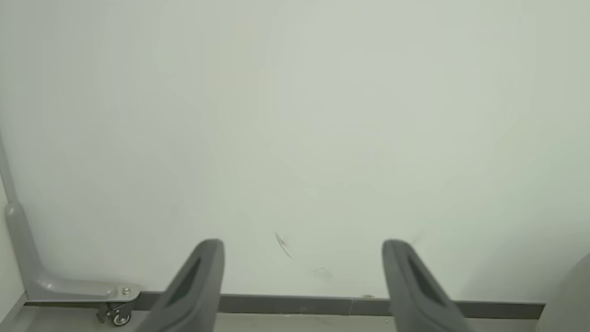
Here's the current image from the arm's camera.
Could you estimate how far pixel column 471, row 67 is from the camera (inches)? 28.1 inches
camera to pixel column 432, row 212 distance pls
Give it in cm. 81.3 centimeters
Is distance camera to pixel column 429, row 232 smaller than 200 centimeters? yes
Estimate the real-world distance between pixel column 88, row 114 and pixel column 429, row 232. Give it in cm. 70.1 centimeters
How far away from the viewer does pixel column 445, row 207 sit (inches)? 31.8 inches
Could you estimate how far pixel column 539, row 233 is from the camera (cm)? 83.2 centimeters
